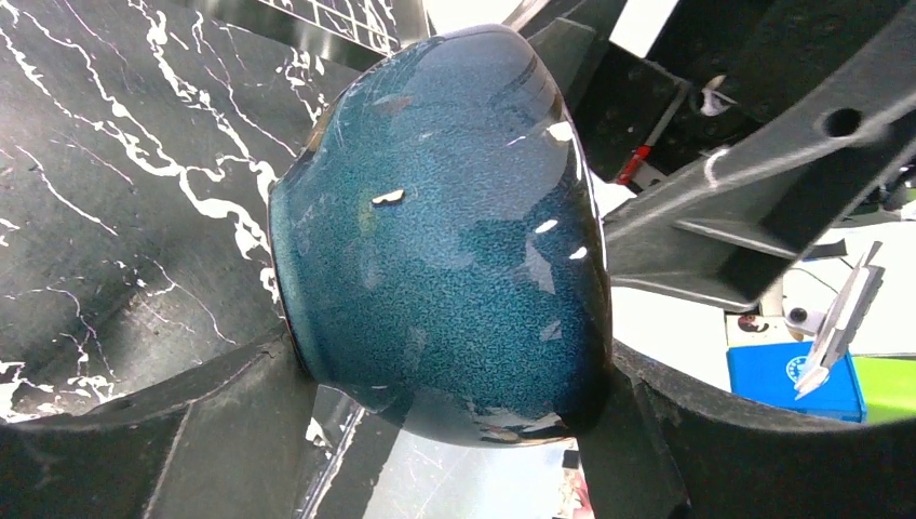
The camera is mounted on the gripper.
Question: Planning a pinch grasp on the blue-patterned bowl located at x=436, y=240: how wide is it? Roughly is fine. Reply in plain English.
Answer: I'd say 70 mm.

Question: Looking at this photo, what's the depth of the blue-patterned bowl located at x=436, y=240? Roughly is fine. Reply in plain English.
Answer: It's 90 mm away.

